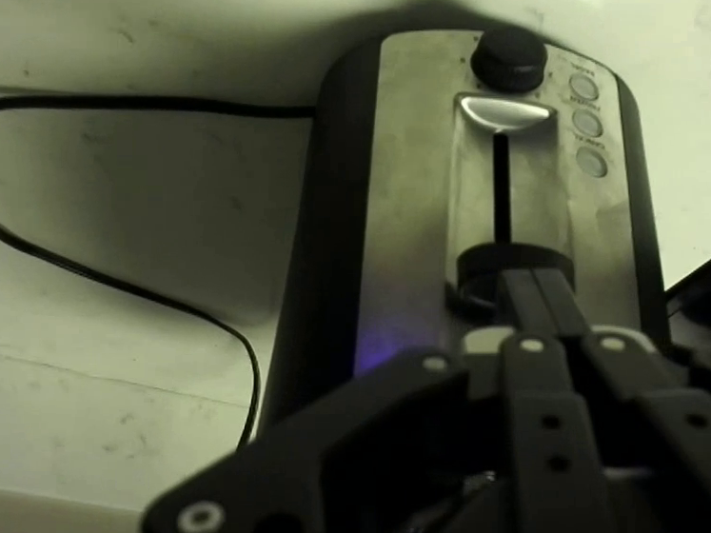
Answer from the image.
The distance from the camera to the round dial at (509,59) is 26.3 centimeters.
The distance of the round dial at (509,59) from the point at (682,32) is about 9.2 centimeters.
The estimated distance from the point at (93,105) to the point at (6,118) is 5.7 centimeters.
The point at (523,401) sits 10.2 centimeters from the camera.
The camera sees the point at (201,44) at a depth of 33.3 centimeters.
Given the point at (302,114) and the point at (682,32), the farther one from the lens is the point at (302,114).
